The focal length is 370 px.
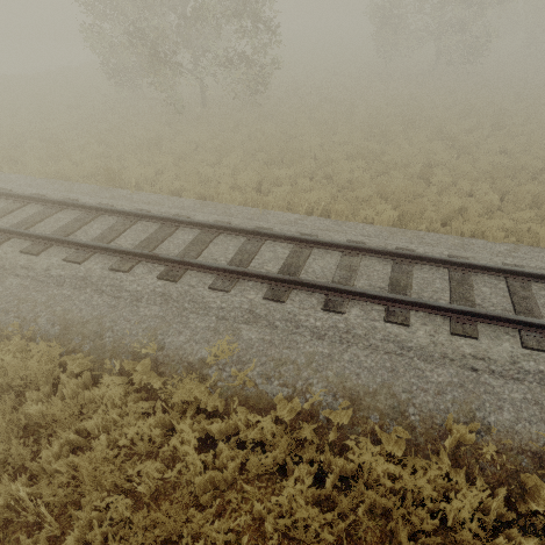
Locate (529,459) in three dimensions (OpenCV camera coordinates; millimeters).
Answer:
(3324, 2414, 4341)

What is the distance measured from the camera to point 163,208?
397 inches

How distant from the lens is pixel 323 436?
5011 millimetres

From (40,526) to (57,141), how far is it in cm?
1467

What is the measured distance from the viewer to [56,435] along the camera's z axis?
5376 mm

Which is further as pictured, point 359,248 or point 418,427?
point 359,248

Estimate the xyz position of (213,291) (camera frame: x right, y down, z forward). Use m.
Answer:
(-1.07, 0.37, 6.99)

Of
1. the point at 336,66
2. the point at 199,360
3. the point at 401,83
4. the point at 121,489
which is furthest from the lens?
the point at 336,66

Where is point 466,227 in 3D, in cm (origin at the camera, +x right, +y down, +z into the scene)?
(501, -114, 937)

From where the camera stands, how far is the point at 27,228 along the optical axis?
916 centimetres

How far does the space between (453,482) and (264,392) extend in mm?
2769

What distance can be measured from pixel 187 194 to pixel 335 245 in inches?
206

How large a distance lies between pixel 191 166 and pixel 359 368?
34.4 ft

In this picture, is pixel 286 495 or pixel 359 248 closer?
pixel 286 495

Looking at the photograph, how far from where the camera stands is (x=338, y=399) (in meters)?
5.16

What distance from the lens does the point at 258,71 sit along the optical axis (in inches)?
727

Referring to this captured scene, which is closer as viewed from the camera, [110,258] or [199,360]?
[199,360]

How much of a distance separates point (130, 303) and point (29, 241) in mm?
3454

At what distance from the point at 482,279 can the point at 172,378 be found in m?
6.00

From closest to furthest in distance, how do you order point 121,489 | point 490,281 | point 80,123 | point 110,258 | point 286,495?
point 286,495, point 121,489, point 490,281, point 110,258, point 80,123

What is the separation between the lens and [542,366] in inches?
204

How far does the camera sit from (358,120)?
18.3 metres
